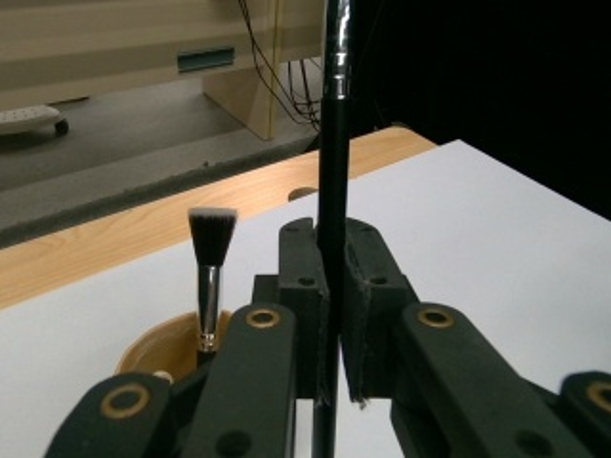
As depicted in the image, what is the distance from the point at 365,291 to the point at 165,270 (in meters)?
0.298

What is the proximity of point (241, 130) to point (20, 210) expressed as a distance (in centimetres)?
91.0

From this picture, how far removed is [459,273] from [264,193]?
0.737 feet

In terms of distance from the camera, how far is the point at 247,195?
47.0 cm

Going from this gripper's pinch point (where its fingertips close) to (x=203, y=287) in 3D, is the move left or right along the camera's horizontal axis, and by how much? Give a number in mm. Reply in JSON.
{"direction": "left", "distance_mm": 57}

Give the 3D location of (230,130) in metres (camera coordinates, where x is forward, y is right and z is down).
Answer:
(1.800, -0.332, -0.431)

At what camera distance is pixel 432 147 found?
1.969ft

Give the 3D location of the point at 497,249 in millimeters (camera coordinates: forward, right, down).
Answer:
(415, 187, 20)

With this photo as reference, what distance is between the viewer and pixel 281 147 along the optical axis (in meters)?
1.736

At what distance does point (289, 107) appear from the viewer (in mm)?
1780

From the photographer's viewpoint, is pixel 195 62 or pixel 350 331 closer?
pixel 350 331

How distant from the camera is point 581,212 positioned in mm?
478

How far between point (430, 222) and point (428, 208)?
2.3cm

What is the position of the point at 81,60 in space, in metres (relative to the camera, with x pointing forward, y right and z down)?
(1.159, -0.650, -0.490)

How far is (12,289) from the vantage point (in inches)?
13.25

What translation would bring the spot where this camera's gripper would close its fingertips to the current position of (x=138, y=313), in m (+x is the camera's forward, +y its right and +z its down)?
(0.196, -0.131, 0.058)

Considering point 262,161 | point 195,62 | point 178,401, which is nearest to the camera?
point 178,401

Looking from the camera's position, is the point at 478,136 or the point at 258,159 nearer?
the point at 478,136

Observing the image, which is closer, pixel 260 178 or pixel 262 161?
pixel 260 178

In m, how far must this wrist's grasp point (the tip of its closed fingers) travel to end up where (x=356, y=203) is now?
0.340

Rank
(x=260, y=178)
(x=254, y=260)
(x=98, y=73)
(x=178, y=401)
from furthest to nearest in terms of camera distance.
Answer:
1. (x=98, y=73)
2. (x=260, y=178)
3. (x=254, y=260)
4. (x=178, y=401)

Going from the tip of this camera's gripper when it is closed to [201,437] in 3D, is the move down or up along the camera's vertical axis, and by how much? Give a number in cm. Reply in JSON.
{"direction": "down", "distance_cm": 1.7}

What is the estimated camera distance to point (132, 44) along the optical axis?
122.1 cm

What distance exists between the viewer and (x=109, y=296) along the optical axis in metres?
0.319

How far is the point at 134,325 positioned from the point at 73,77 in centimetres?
115.7

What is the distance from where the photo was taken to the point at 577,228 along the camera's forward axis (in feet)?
1.489

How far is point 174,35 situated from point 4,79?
498mm
